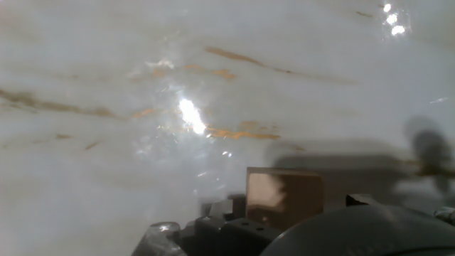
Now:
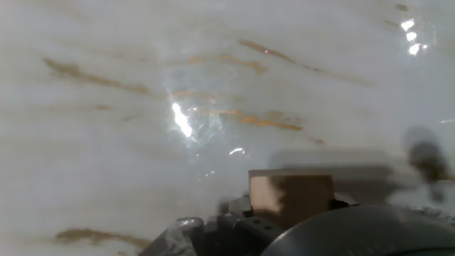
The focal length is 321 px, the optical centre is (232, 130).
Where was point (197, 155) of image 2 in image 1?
[172, 177]
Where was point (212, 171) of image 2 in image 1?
[190, 193]
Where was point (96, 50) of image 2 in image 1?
[49, 75]
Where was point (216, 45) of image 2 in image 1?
[179, 56]
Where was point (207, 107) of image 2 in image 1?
[176, 123]
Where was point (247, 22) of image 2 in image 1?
[210, 28]
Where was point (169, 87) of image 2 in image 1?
[133, 107]
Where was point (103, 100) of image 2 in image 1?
[62, 128]
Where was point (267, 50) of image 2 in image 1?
[236, 56]
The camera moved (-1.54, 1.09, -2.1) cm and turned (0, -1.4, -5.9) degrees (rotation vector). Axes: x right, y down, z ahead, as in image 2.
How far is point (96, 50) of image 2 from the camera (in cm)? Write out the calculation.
Same point in image 1: (49, 75)
Lens distortion: small
Without the rotation = (49, 75) rotated by (0, 1.4, 5.9) degrees = (66, 58)
Disparity in x = 66 − 96 = -30 px
Pixels from centre = 66 − 232 = -166 px
Depth = (focal length × move right − pixels from centre × move ahead) / disparity = (321 × (-1.54) − (-166) × (-2.1)) / (-30) = (-494.34 − 348.6) / (-30) = -842.94 / (-30) = 28.1 cm
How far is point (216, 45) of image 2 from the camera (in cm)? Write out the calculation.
Same point in image 1: (179, 56)
Lens distortion: small
Without the rotation = (179, 56) rotated by (0, 1.4, 5.9) degrees = (195, 52)
Disparity in x = 195 − 216 = -21 px
Pixels from centre = 195 − 232 = -37 px
Depth = (focal length × move right − pixels from centre × move ahead) / disparity = (321 × (-1.54) − (-37) × (-2.1)) / (-21) = (-494.34 − 77.7) / (-21) = -572.04 / (-21) = 27.2 cm
